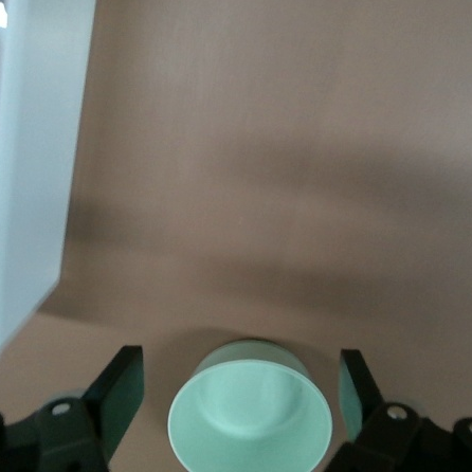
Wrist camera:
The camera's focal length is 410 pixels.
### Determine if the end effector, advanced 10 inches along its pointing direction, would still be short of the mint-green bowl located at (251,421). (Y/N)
N

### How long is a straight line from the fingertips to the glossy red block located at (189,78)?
I can't see the glossy red block here.

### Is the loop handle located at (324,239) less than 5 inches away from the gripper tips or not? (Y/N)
No loop handle in view, so I can't say.

